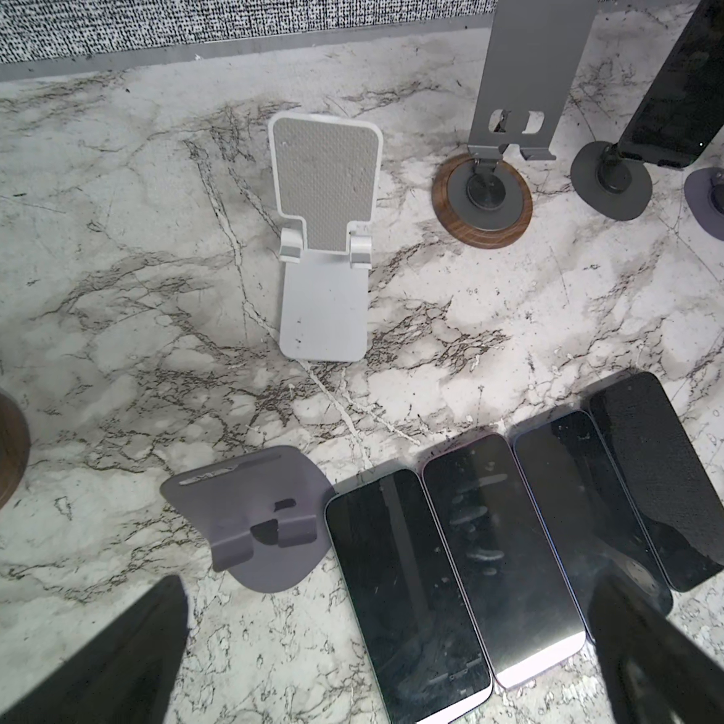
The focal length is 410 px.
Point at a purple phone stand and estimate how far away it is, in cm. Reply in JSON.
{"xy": [252, 501], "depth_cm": 21.3}
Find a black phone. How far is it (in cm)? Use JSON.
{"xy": [425, 650], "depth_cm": 26.7}
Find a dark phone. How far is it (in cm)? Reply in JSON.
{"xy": [589, 517], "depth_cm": 30.6}
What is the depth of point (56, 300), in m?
0.31
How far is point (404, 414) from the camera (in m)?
0.32
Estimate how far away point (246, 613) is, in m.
0.27
